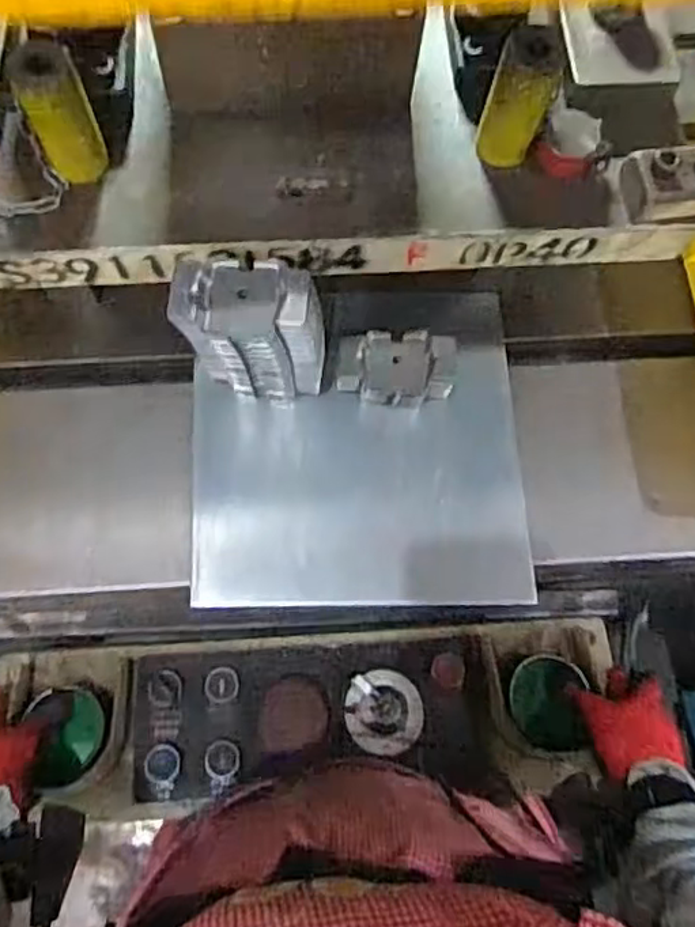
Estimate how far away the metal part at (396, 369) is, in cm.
61.1
